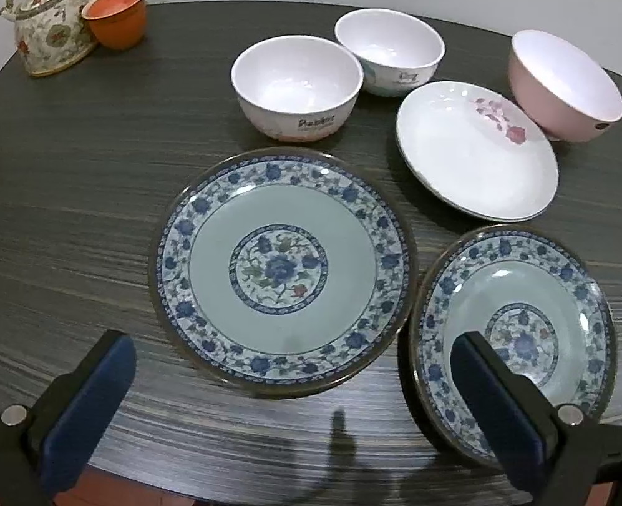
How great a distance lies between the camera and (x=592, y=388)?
24.8 cm

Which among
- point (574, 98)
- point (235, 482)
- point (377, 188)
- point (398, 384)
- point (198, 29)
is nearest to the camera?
point (235, 482)

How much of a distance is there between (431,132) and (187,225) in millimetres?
250

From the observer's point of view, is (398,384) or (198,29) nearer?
(398,384)

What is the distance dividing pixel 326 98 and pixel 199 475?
35.9 centimetres

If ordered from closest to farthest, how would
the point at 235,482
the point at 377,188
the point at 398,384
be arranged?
the point at 235,482
the point at 398,384
the point at 377,188

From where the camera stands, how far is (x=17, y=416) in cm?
5.9

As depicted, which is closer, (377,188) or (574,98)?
(377,188)

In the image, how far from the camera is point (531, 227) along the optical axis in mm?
315

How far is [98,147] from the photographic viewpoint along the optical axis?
1.143 ft

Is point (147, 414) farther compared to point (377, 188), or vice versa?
point (377, 188)

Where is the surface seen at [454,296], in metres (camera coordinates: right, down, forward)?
(0.113, 0.036, 0.292)

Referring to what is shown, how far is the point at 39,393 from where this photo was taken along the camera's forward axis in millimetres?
241

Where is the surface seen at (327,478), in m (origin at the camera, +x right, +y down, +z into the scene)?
(0.013, 0.158, 0.240)

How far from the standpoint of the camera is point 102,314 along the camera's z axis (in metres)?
0.28

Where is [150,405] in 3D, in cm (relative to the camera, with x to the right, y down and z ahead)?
(-11.5, 11.4, 25.1)

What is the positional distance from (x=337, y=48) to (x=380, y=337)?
10.79 inches

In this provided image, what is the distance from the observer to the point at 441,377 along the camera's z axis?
26.5 cm

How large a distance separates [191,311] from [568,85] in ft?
1.68

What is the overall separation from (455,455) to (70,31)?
0.60 m

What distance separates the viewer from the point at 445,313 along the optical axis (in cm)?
28.6

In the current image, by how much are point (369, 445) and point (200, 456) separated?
0.12 m

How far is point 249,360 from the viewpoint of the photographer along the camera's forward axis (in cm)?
25.8
